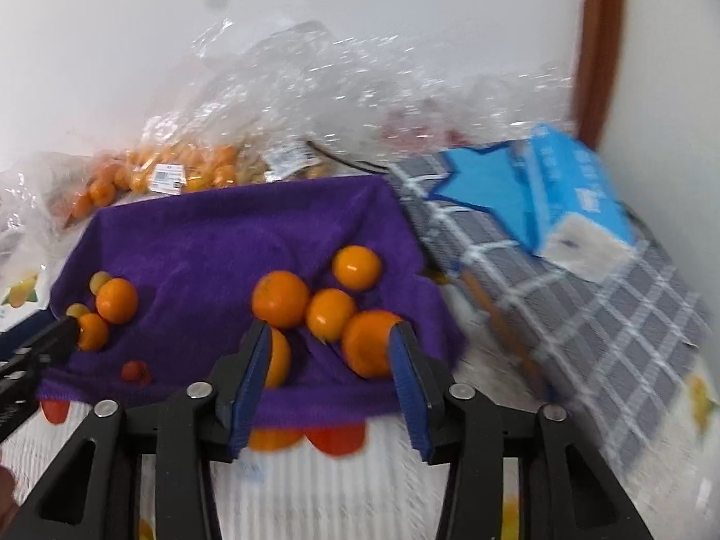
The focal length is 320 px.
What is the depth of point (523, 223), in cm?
25.4
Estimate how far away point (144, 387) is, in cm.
16.4
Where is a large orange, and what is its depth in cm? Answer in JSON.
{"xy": [279, 296], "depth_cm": 21.5}
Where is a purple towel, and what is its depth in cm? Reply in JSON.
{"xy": [195, 254], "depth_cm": 29.1}
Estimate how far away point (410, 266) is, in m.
0.224
